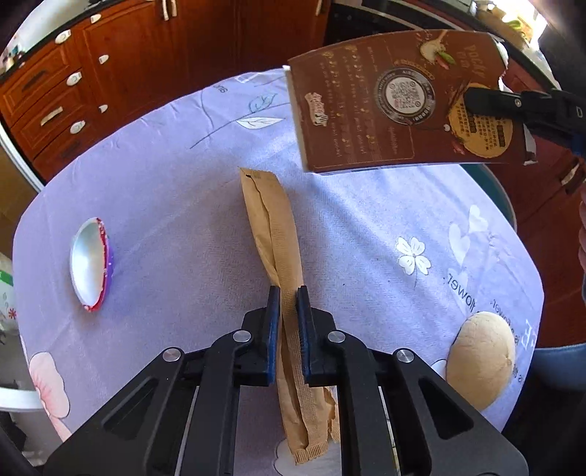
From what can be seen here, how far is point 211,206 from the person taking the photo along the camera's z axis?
17.7 centimetres

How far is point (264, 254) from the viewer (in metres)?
0.13

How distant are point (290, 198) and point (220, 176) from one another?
68mm

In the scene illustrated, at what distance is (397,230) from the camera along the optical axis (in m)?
0.18

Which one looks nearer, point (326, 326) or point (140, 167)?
point (326, 326)

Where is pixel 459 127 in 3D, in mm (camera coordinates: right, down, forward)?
(122, -77, 109)

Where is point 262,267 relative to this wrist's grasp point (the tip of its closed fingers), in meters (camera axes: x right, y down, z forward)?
(-0.016, -0.014, 0.028)

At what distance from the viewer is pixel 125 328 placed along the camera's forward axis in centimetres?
12.5

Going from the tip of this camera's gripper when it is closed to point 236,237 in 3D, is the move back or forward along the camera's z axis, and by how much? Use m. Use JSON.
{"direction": "forward", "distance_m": 0.037}

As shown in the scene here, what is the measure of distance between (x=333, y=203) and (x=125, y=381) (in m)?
0.22

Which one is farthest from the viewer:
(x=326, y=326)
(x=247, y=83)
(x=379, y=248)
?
(x=247, y=83)

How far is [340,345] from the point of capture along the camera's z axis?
0.07 metres

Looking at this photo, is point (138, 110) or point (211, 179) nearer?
point (211, 179)

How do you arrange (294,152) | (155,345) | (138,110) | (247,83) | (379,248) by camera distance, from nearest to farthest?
1. (155,345)
2. (379,248)
3. (294,152)
4. (247,83)
5. (138,110)

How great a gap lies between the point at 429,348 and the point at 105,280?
0.25m

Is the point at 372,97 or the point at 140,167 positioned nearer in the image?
the point at 372,97

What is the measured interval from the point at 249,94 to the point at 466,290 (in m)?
0.35

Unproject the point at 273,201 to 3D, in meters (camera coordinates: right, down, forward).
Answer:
(-0.009, -0.025, 0.152)

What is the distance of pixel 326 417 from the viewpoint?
0.10 meters

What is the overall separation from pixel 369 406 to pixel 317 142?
0.18 metres

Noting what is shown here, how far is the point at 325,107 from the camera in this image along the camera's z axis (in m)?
0.16

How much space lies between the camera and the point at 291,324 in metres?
0.12

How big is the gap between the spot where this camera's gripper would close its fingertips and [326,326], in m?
0.04

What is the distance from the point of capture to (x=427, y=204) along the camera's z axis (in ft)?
0.67

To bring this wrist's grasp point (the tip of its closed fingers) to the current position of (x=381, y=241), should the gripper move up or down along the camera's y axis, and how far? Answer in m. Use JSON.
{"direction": "up", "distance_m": 0.032}

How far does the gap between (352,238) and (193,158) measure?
16.8 cm

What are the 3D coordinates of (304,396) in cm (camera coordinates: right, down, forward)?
(1.0, 8.3, 9.7)
